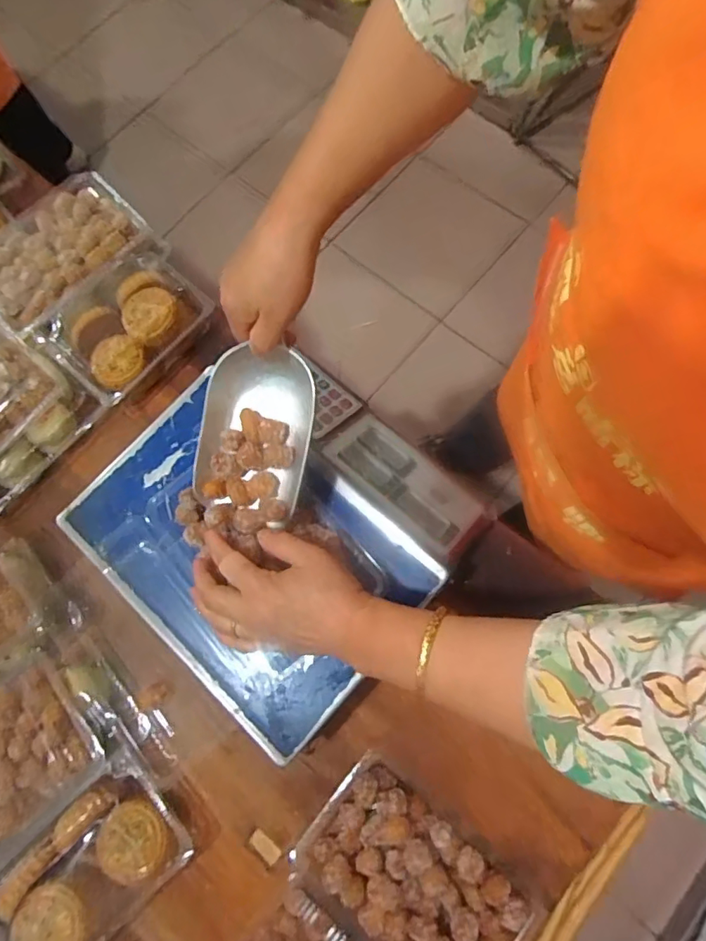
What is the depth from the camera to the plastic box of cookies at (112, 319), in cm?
64.9
